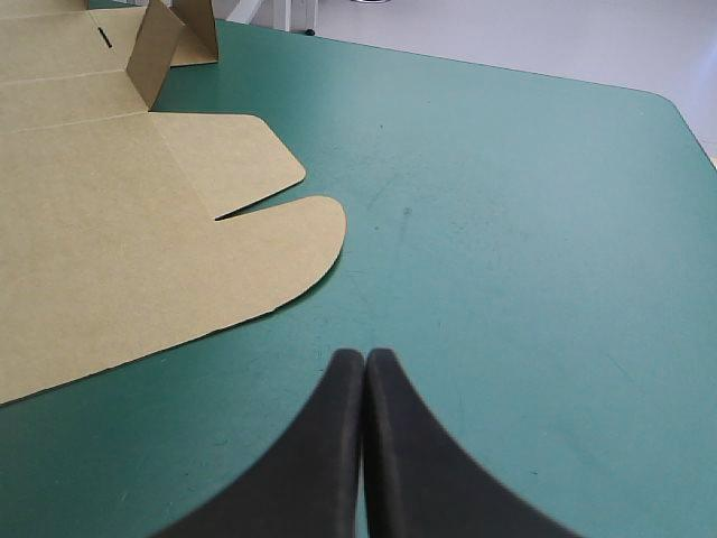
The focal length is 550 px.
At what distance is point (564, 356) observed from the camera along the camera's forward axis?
359 millimetres

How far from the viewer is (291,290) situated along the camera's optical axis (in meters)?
0.374

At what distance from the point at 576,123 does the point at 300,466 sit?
63.0 cm

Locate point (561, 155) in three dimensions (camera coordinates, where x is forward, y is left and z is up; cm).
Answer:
(56.7, -20.9, 8.9)

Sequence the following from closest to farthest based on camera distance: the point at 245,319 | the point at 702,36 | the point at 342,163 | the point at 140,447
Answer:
the point at 140,447
the point at 245,319
the point at 342,163
the point at 702,36

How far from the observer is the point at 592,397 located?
0.337m

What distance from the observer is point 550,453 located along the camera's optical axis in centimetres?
30.3

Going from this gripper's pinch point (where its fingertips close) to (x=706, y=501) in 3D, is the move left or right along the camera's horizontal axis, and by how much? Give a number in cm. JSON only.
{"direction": "right", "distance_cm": 18.3}

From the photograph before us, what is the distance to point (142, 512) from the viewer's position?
25.7 cm

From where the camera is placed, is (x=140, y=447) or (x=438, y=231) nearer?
(x=140, y=447)

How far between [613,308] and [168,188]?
0.350m

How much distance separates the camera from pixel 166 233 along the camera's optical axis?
403mm

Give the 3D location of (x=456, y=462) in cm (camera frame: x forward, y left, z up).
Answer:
(7.7, -1.4, -3.0)

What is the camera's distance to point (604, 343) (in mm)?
373

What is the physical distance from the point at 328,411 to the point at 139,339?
27.0 cm

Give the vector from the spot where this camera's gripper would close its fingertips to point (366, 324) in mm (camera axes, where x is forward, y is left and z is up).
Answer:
(237, -5, -21)

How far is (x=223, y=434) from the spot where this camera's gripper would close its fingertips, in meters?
0.195

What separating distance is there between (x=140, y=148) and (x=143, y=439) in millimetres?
281

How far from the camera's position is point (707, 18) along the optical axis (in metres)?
1.028

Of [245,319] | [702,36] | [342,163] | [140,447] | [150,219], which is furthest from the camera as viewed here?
[702,36]

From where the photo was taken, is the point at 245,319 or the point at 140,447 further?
the point at 245,319

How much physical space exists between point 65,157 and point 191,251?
6.28 inches

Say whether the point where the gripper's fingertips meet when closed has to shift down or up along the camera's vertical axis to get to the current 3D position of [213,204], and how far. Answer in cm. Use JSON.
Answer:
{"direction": "up", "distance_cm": 6.2}

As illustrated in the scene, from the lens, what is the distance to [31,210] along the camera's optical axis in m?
0.405

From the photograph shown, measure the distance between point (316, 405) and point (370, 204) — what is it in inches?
14.76

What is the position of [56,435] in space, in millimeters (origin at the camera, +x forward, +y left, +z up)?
(279, 150, -96)

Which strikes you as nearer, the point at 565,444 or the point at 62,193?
the point at 565,444
